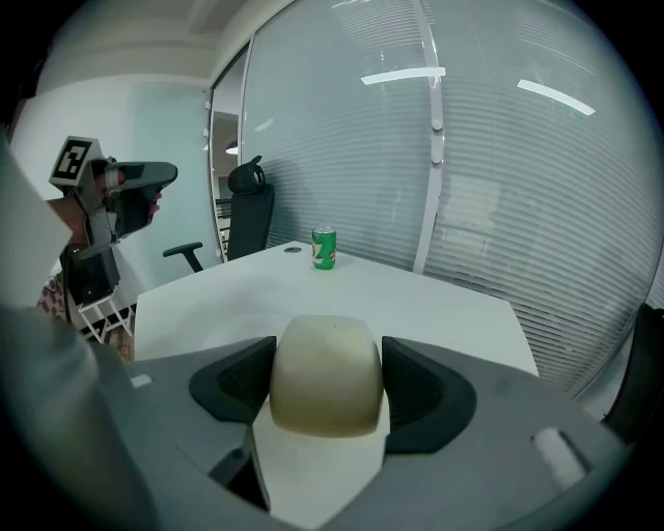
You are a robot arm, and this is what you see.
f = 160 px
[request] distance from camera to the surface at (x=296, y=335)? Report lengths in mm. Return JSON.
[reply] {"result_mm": 76}
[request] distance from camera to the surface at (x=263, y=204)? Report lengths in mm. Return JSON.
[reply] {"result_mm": 653}
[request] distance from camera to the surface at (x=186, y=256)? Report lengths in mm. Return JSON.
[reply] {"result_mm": 752}
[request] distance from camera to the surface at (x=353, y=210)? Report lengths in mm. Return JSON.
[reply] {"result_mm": 562}
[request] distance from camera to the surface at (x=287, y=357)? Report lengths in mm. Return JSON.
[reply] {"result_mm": 67}
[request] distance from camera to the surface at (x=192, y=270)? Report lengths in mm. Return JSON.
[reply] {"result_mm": 1391}
